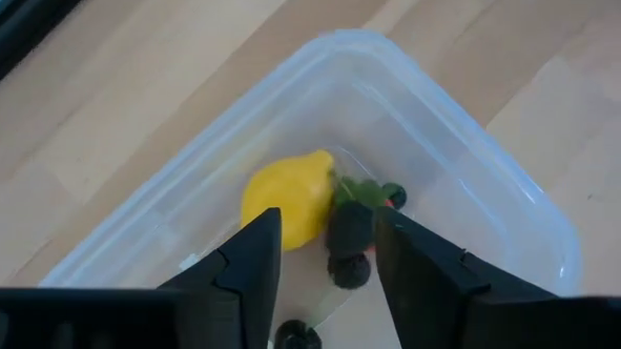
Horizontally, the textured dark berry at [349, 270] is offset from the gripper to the right.
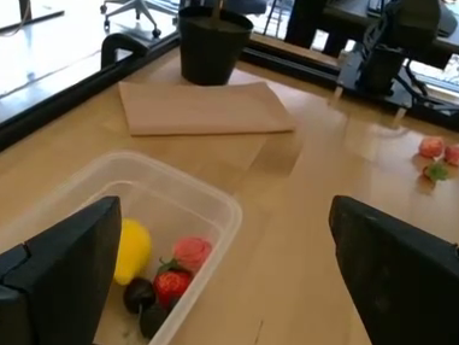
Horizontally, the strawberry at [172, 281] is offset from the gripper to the left.
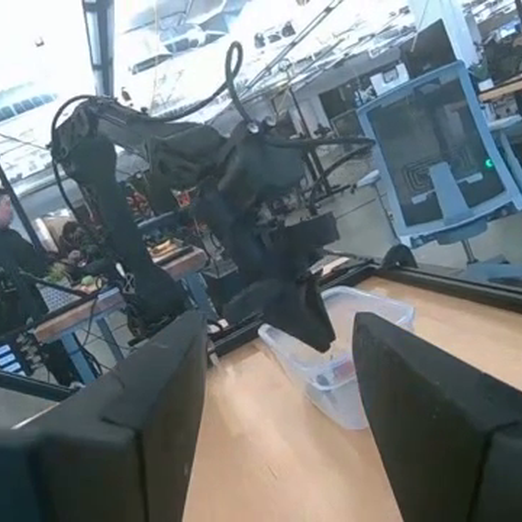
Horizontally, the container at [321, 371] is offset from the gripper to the right.
